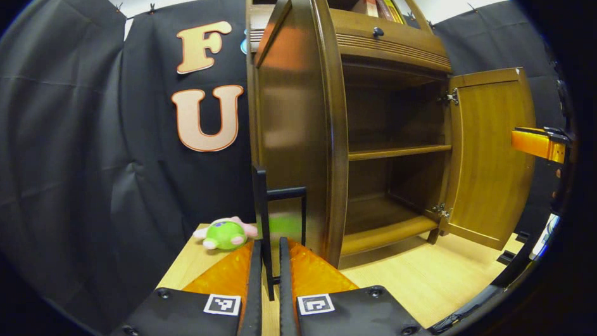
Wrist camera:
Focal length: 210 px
Work out how far the surface at (x=113, y=113) is from the camera's viewpoint. Answer in a sentence. Seen from the camera, the surface at (x=113, y=113) lies at a depth of 56.8 centimetres.
In this picture, how far from the camera is the surface at (x=417, y=107)? Answer in a sentence. Looking through the camera, the surface at (x=417, y=107) is about 60.7 centimetres away.
In this image, is the surface at (x=212, y=114) over 55 centimetres away from the camera? Yes
